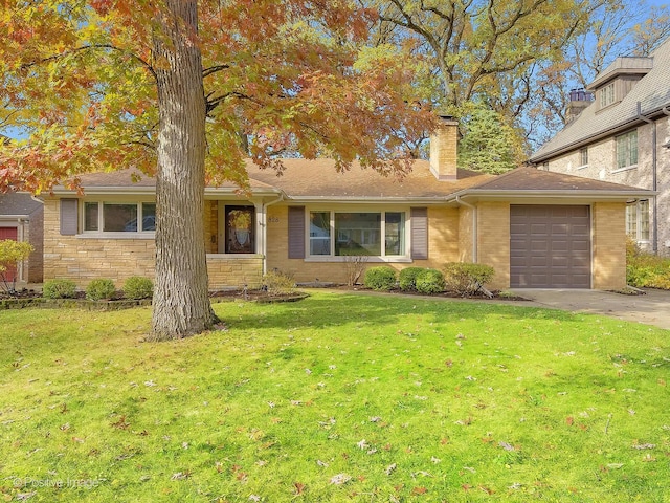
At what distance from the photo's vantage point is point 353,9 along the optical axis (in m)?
8.20

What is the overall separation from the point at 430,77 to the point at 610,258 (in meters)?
15.8

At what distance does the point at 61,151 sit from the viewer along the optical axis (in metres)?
6.08

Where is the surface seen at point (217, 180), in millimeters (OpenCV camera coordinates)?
(-2595, -1557, 9883)

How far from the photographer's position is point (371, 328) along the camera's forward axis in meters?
7.18

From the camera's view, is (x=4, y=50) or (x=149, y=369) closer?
(x=149, y=369)

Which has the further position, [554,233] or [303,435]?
[554,233]

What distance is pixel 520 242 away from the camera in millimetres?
12555

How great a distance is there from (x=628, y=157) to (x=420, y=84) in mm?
10740

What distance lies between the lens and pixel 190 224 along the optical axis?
662cm

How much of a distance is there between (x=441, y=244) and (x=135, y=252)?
9.10m

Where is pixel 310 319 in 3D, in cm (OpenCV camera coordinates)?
(-44, 121, 803)

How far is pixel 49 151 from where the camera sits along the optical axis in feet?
20.0

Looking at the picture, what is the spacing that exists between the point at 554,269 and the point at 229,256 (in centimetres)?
908

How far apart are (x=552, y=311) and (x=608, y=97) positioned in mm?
15974

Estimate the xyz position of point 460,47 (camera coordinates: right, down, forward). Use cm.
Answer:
(778, -1267, 2791)

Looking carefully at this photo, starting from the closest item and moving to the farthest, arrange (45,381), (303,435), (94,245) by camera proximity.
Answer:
(303,435), (45,381), (94,245)

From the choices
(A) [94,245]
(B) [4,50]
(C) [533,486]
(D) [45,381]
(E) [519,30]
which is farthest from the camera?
(E) [519,30]

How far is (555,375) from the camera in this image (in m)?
4.82

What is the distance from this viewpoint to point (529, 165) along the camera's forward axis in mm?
26484

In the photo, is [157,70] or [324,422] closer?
[324,422]

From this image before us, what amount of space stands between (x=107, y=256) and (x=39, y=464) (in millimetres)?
10353

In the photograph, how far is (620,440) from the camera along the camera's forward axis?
3.44 m
